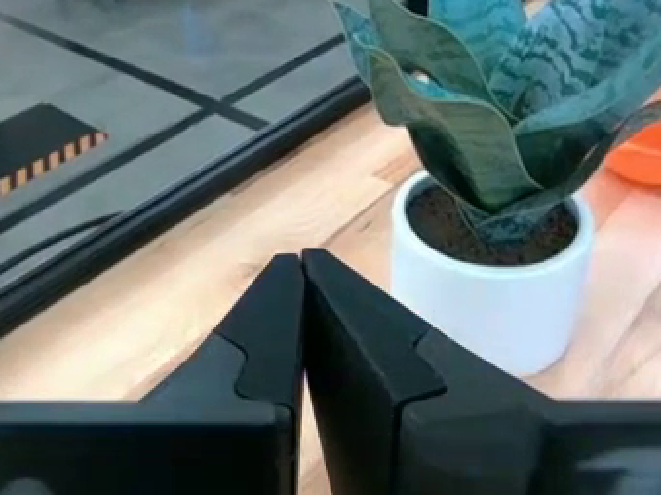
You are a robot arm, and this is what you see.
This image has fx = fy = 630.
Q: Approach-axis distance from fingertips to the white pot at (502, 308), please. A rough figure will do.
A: 0.16 m
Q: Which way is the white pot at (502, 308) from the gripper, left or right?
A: right
